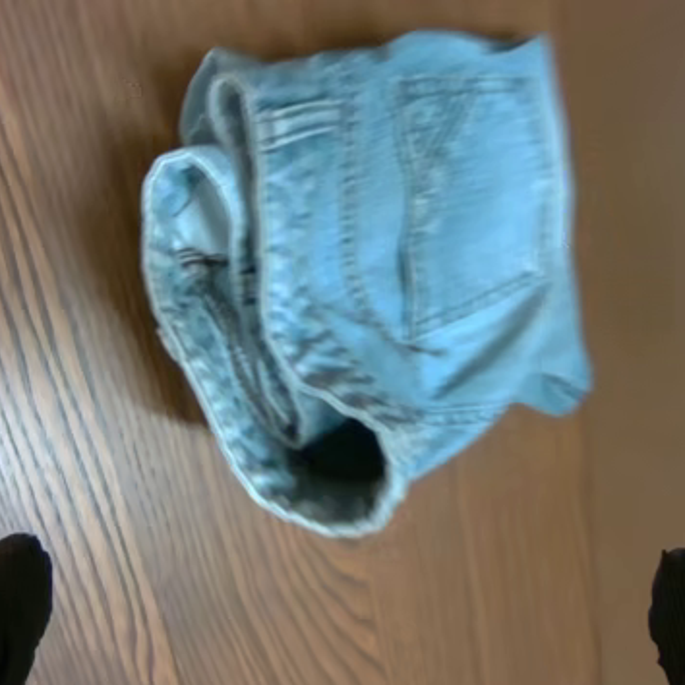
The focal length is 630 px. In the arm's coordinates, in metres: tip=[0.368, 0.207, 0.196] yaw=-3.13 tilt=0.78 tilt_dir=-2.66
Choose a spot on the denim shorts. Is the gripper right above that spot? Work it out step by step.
Denim shorts: pixel (360, 192)
Spot straight below the gripper: (14, 382)
Offset right in the image: about 0.133 m
Offset up in the image: about 0.079 m
Image right, in the arm's axes = (cos(yaw), sin(yaw)) = (cos(-3.13), sin(-3.13)) = (-1.000, -0.012)
Image up, in the arm's axes = (-sin(yaw), cos(yaw)) = (0.012, -1.000)
Move = offset right * image right + offset up * image up = 0.133 * (-1.000, -0.012) + 0.079 * (0.012, -1.000) = (-0.132, -0.081) m
New position = tip + move = (0.368, 0.207) + (-0.132, -0.081) = (0.236, 0.126) m
Distance to move = sqrt((-0.132)^2 + (-0.081)^2) = 0.155 m
Lined up (within 0.02 m)? 0.155 >= 0.02, so no
